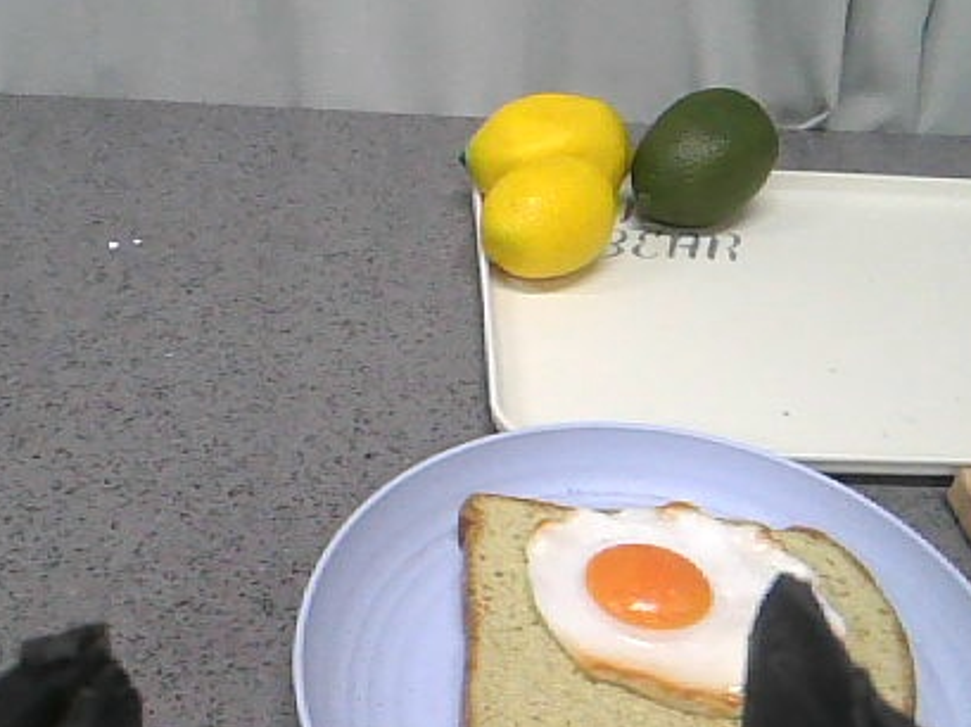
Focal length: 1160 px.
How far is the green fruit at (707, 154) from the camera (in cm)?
57.3
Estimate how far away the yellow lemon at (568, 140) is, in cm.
59.8
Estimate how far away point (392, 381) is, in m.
0.509
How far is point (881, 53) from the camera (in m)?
0.728
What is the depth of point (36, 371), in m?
0.497
